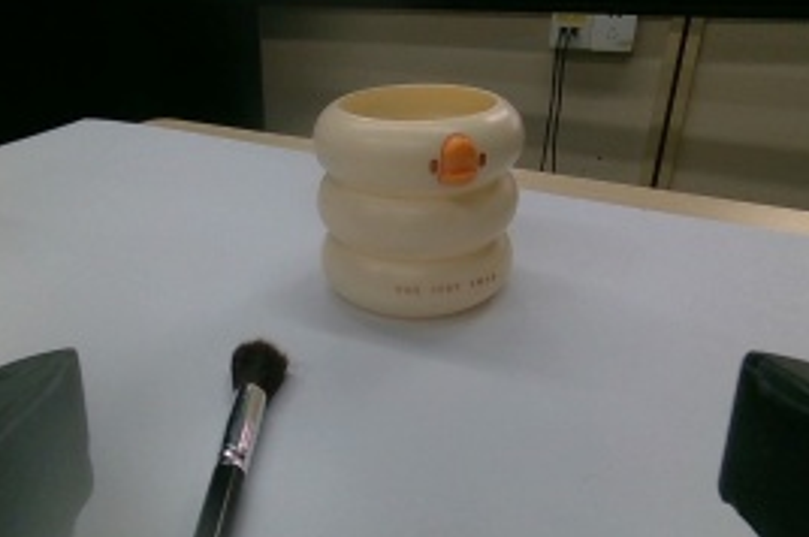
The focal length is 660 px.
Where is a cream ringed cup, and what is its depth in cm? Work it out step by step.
Pixel: (418, 206)
Opposite edges: (318, 202), (514, 202)
Apparent size = 514 - 318 = 196 px
Actual size ≈ 9.7 cm
Distance from the camera = focal length · actual size / apparent size = 660 · 9.7 / 196 = 32.7 cm
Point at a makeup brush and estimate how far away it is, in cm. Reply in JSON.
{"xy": [224, 496], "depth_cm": 22.9}
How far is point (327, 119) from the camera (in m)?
0.315
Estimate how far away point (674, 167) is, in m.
1.472
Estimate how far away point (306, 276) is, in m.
0.389
